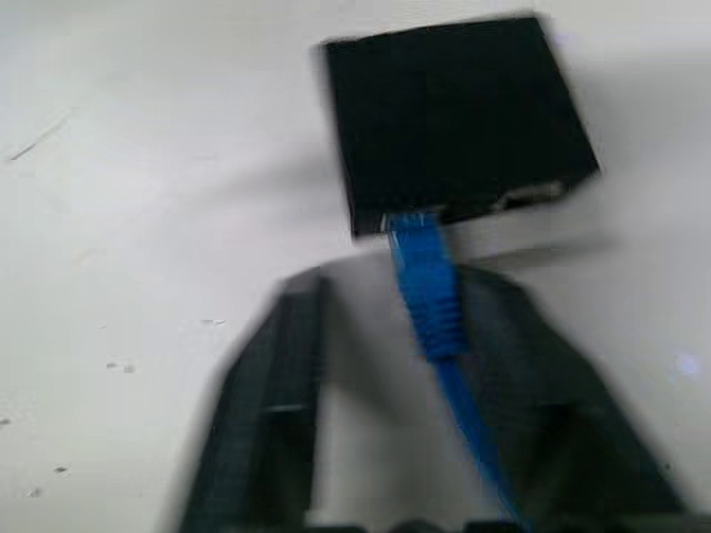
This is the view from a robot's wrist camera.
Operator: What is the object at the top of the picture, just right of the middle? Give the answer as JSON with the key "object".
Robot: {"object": "black box"}
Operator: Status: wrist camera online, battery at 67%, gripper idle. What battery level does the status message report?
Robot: 67%
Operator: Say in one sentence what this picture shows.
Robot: A black box with a blue network cable plugged into it sits on a white surface, with the dark fingers of a gripper on either side of the cable.
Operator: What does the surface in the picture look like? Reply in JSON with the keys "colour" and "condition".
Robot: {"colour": "white", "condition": "smooth, with a few small dark marks"}
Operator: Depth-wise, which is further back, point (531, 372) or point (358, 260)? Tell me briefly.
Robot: When point (531, 372) and point (358, 260) are compared by camera distance, the farther is point (358, 260).
